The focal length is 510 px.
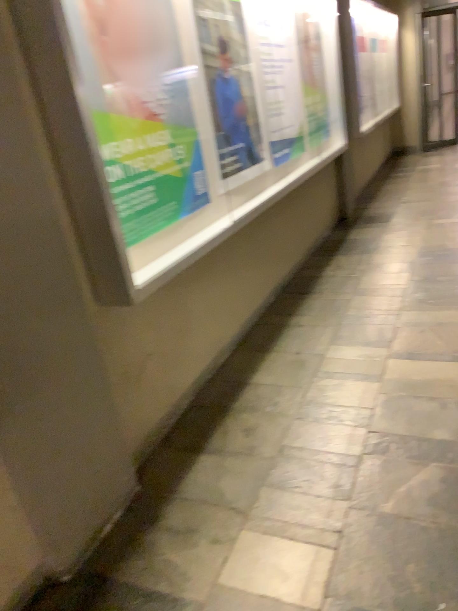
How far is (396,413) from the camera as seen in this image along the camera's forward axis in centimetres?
221

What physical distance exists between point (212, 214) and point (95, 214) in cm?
97

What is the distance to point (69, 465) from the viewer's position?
1.67 m

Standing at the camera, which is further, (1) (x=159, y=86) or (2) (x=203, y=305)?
(2) (x=203, y=305)

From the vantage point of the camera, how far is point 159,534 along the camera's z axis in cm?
179

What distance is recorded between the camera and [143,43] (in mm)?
2092

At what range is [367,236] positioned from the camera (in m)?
4.74

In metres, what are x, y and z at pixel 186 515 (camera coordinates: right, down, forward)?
(-0.15, 0.80, 1.86)

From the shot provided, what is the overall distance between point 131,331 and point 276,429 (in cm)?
78

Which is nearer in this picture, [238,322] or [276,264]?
[238,322]

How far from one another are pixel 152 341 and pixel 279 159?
6.43ft

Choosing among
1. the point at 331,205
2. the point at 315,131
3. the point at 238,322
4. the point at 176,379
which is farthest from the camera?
the point at 331,205

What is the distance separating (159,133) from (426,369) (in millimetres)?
1687

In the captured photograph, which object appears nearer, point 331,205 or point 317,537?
point 317,537

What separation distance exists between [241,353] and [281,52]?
2201 millimetres

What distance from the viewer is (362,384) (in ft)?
8.09

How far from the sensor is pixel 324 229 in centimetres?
482

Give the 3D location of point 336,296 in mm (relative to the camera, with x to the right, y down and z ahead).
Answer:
(758, -20, 3531)

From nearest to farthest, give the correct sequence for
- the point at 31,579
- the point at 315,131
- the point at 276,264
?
the point at 31,579, the point at 276,264, the point at 315,131

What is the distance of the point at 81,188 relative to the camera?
178cm

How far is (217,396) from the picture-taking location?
2.57 metres

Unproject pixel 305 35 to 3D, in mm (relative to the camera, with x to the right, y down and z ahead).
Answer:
(629, -2135, 4105)

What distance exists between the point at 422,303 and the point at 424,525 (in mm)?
1793
